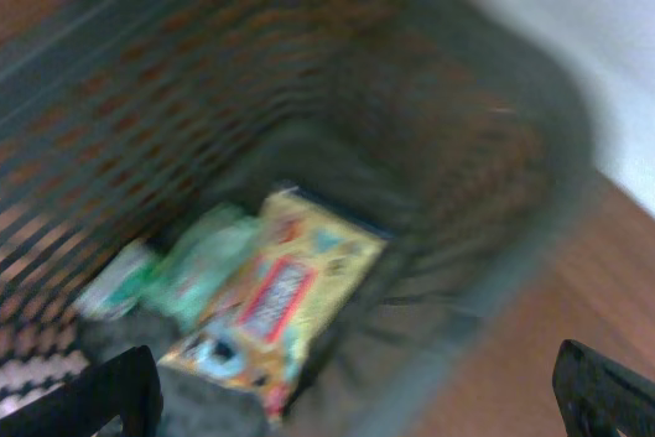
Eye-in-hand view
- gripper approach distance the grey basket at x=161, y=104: 0.262 m
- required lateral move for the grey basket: left
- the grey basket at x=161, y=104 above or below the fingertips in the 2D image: above
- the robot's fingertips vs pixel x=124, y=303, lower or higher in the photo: lower
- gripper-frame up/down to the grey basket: 0.017 m up
